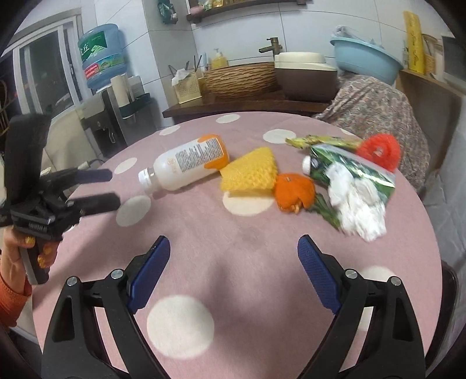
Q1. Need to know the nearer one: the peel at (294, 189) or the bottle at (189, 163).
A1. Looks like the peel.

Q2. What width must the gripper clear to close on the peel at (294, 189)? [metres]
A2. About 0.051 metres, judging by the image.

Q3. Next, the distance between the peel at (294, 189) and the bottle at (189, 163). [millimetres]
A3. It comes to 147 millimetres.

